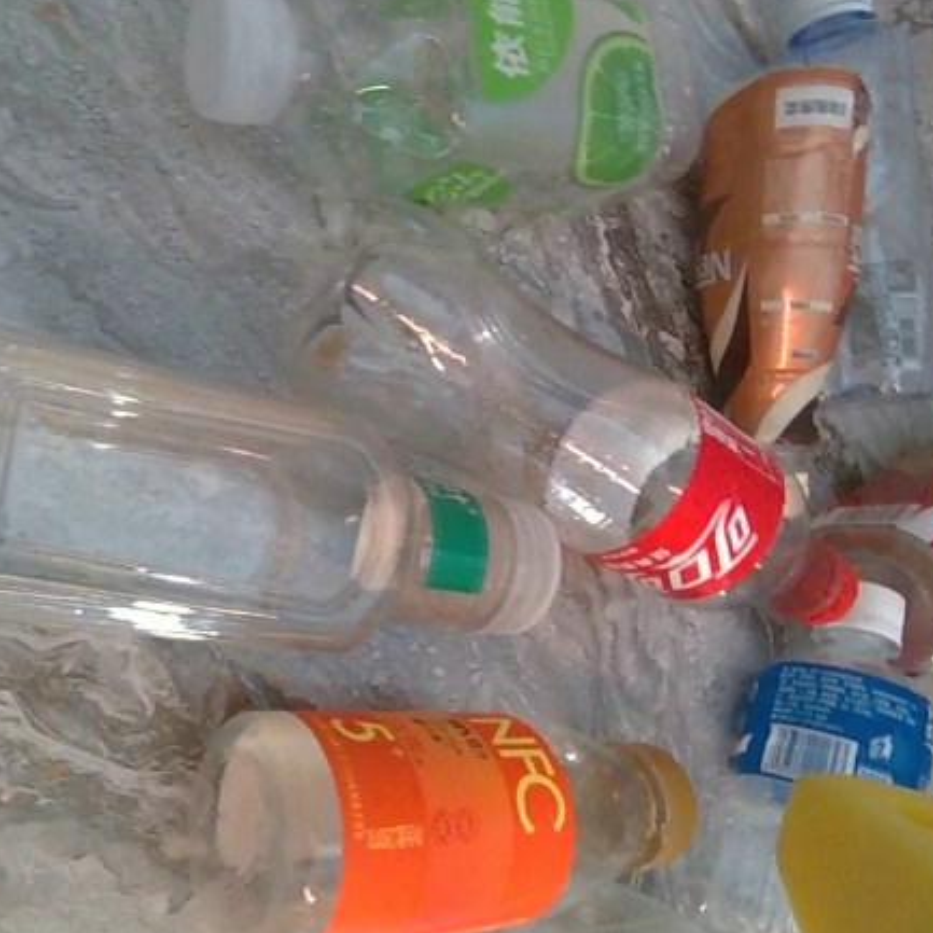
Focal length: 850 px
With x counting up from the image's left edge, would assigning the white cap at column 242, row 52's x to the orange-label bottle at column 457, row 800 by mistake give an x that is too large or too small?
too small
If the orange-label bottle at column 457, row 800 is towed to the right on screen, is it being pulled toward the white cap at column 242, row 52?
no
